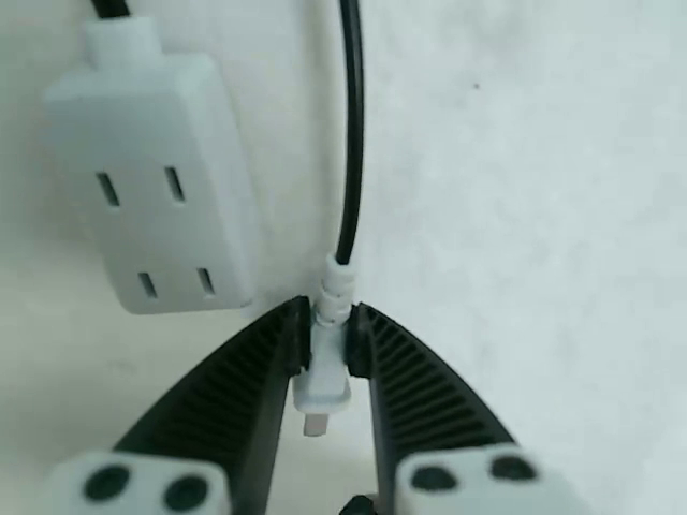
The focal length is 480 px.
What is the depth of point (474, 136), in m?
0.104
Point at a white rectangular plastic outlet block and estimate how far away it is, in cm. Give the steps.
Pixel: (161, 182)
Edge pixels: (68, 189), (240, 145)
Apparent span = √((240 − 68)² + (189 − 145)²) = 178 px
Actual span ≈ 3.4 cm
Depth = focal length × actual span / apparent span = 480 × 3.4 / 178 = 9.2 cm
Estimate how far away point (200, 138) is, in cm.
8.8
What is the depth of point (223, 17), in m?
0.091
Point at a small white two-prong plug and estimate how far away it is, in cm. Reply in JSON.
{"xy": [320, 377], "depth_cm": 13.0}
